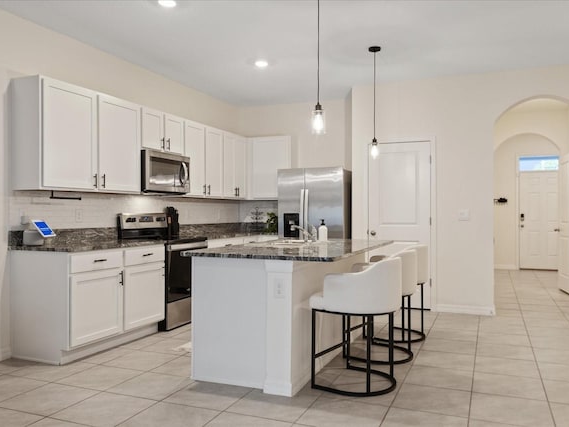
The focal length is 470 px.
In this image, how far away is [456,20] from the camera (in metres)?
3.98

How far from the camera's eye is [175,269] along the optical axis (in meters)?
4.82

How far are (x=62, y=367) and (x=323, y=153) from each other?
4453 millimetres

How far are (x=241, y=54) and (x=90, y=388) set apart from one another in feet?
11.1

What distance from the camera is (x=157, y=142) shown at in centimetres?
504

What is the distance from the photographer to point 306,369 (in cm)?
324

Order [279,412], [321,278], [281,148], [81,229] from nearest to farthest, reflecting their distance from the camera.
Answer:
[279,412] → [321,278] → [81,229] → [281,148]

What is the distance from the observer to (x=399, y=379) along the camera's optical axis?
3312 millimetres

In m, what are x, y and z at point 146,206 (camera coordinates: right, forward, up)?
(-1.57, 5.39, 0.08)

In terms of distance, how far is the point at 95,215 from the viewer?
4.67m

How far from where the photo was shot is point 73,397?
3.03m

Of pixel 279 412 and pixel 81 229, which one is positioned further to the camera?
pixel 81 229

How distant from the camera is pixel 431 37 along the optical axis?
14.3 feet

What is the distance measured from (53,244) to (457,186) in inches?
170

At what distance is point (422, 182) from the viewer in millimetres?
5712

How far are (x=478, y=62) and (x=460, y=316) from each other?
282 cm

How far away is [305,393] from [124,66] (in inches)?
152

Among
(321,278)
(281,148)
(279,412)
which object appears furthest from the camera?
(281,148)

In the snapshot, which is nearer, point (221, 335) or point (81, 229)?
point (221, 335)

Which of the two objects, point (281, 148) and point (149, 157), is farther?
point (281, 148)

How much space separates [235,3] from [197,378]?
9.24 feet

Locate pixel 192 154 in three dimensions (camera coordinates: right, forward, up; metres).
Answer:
(-1.10, 5.69, 0.71)

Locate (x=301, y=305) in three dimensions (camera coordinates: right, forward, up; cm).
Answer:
(11, 317, -62)
